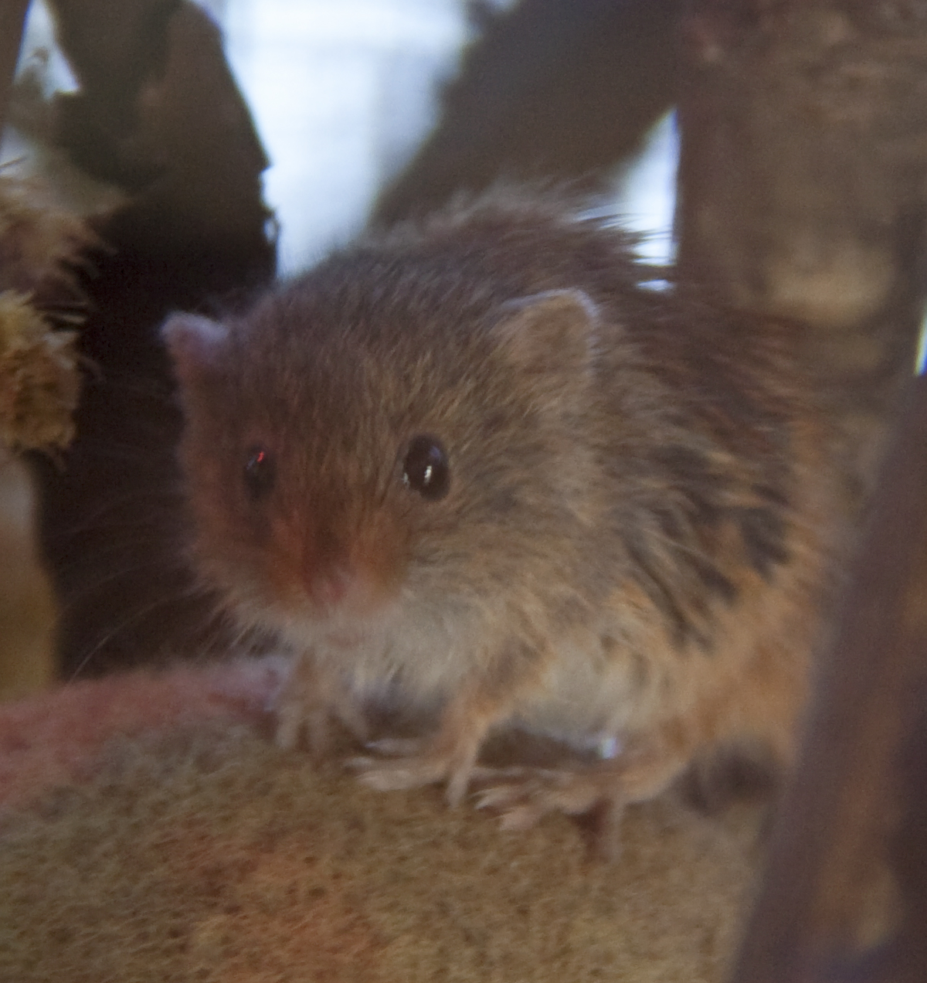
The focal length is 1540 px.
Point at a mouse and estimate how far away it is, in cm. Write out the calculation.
Pixel: (516, 503)
Endpoints: (162, 331), (811, 651)
Size in pixels = sqrt((811 - 162)**2 + (651 - 331)**2) = 724 px
Actual size ~ 4.3 cm
Distance = focal length * actual size / size in pixels = 1540 * 4.3 / 724 = 9.1 cm
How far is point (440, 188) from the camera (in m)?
0.101
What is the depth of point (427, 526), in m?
0.084
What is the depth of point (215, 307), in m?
0.100
